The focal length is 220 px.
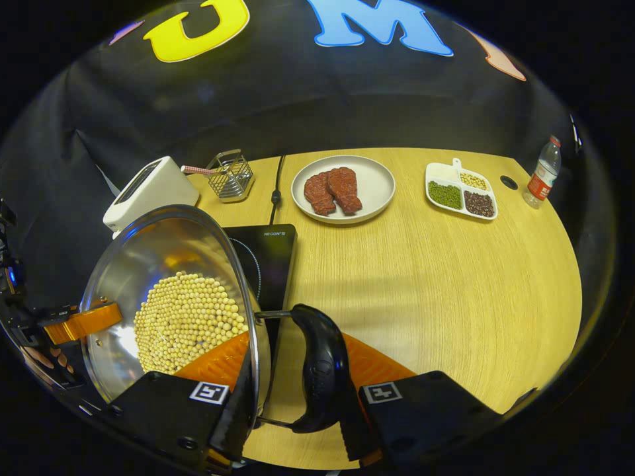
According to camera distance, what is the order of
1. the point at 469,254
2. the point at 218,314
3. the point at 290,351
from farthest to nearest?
the point at 469,254, the point at 290,351, the point at 218,314

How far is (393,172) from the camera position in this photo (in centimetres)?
44.4

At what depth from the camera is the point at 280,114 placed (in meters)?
0.459

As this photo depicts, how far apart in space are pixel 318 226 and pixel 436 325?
0.889 ft

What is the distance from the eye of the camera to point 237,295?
0.170 metres

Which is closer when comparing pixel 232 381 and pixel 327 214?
pixel 232 381

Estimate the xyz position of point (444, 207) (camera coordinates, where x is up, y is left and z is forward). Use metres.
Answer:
(0.064, -0.236, 0.339)

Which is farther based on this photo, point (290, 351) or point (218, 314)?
point (290, 351)

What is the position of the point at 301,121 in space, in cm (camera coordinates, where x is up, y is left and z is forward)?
(34.5, 3.2, 47.8)

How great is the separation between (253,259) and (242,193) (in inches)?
9.11

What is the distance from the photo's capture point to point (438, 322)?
0.238 m

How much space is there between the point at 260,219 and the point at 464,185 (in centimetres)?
44.2

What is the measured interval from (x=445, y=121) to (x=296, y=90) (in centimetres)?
39.9

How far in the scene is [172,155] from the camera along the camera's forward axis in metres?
0.519

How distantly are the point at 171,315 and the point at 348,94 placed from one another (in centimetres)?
59.4

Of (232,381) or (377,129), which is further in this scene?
(377,129)

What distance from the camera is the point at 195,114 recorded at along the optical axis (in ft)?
1.400

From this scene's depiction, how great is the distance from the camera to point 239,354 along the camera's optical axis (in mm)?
96

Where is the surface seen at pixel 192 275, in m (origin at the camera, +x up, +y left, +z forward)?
(-0.046, 0.134, 0.196)

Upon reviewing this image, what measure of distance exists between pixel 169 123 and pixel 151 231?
532mm

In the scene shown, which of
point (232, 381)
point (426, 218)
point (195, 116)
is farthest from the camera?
point (195, 116)

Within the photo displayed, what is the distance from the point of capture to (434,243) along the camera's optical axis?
0.315 m

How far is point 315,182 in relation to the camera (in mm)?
427
